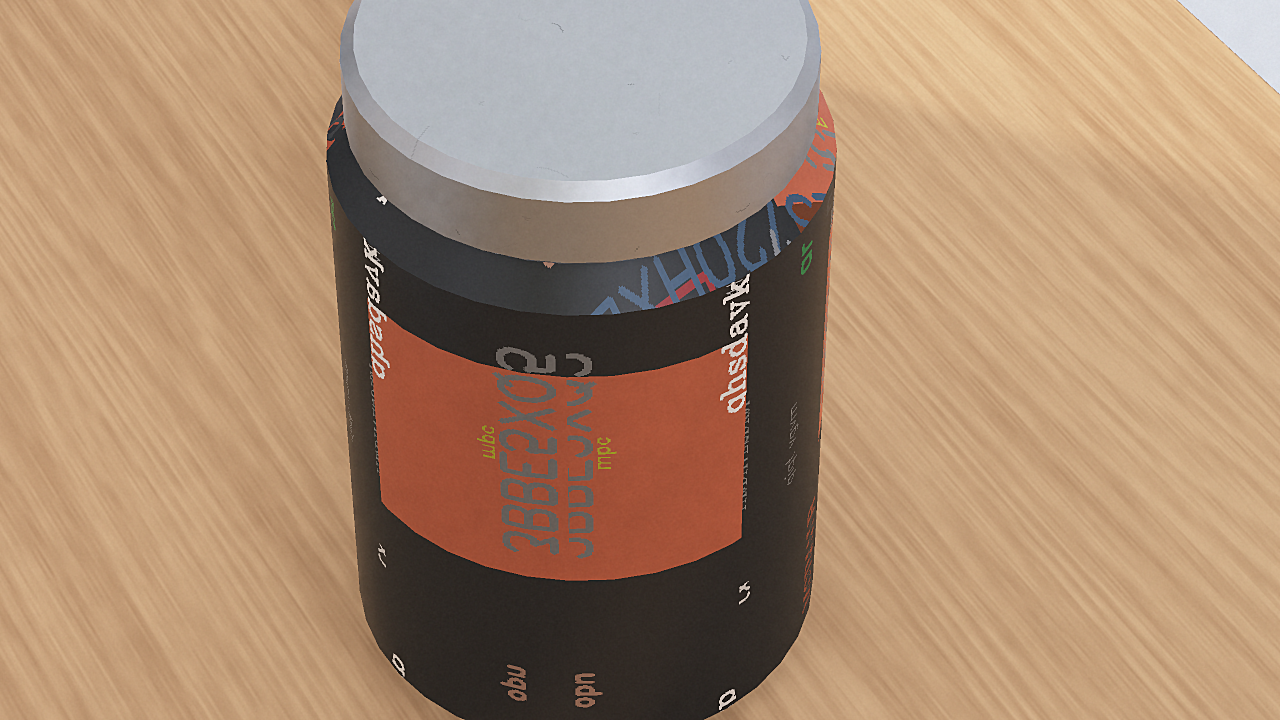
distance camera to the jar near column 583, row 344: 48.0 cm
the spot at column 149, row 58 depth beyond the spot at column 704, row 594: 14.7 cm
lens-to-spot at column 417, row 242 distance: 48.2 cm
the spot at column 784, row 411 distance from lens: 51.1 cm
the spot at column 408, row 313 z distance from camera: 48.8 cm
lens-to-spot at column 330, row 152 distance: 50.0 cm
